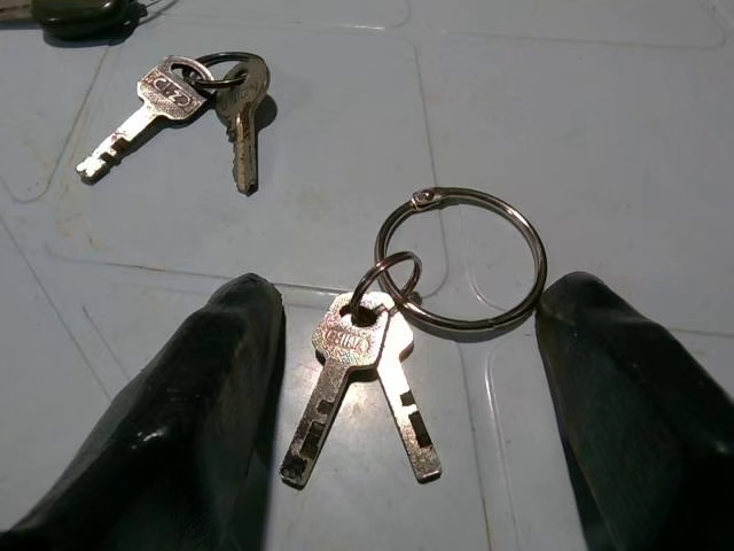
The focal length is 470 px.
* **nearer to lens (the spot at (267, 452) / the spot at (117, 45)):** spot at (267, 452)
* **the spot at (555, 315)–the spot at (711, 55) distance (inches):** 5.6
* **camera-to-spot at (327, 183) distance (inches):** 5.3
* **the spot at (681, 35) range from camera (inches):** 6.8
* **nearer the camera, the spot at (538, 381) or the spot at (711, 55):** spot at (538, 381)
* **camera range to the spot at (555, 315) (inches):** 3.8
